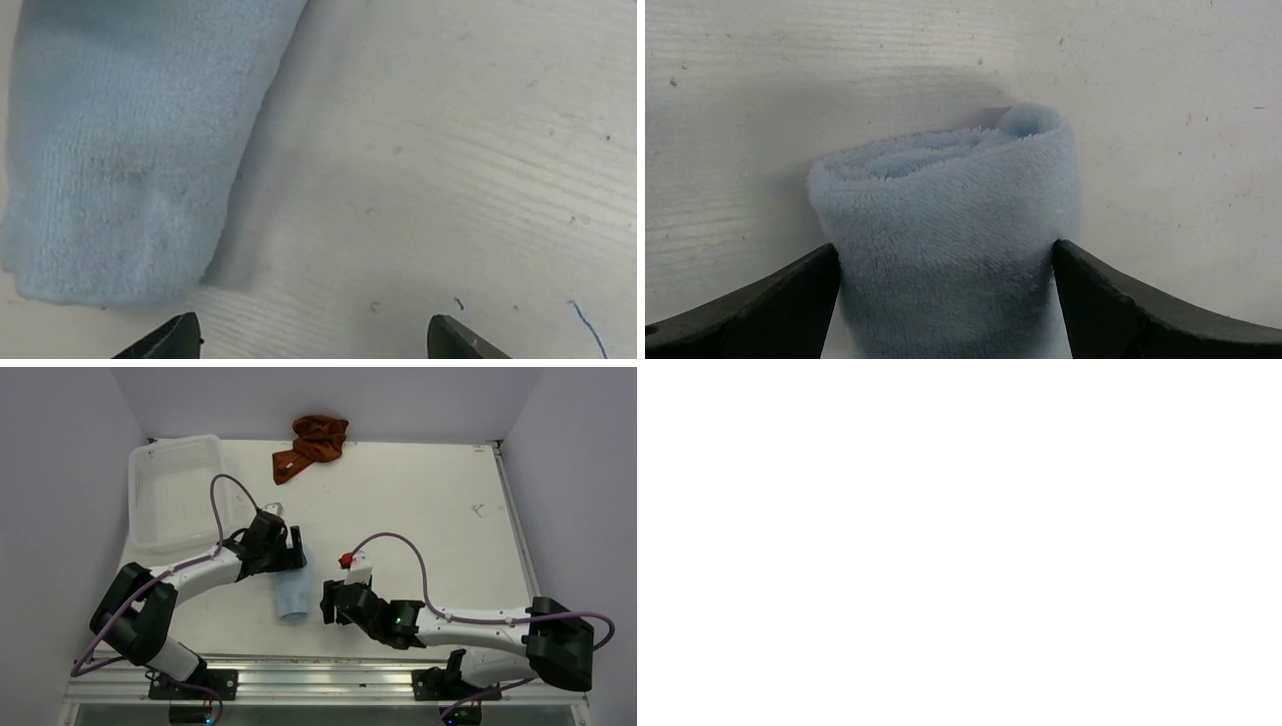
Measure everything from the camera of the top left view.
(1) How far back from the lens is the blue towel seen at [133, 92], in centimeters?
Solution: About 17.9 cm from the camera.
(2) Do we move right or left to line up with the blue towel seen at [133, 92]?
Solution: The answer is left.
